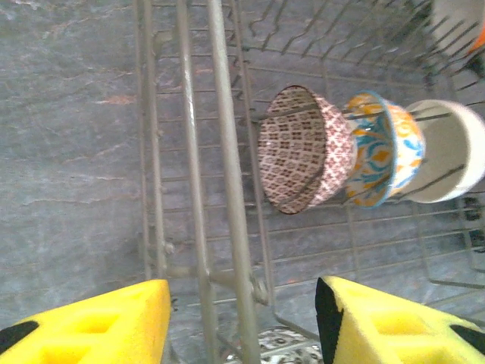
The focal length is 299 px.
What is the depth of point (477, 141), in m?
0.294
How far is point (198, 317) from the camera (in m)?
0.294
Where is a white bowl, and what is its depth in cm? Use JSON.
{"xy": [447, 152], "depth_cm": 31.3}
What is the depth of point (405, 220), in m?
0.420
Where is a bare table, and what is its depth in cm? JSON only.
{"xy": [68, 136], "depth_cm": 28.5}
